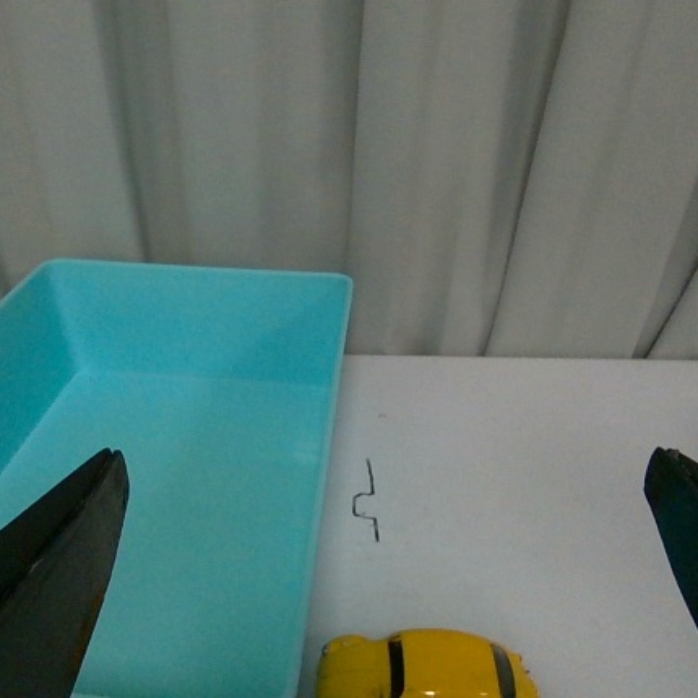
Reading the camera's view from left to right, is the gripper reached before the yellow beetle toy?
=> Yes.
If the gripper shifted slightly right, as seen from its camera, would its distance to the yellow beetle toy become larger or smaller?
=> Smaller.
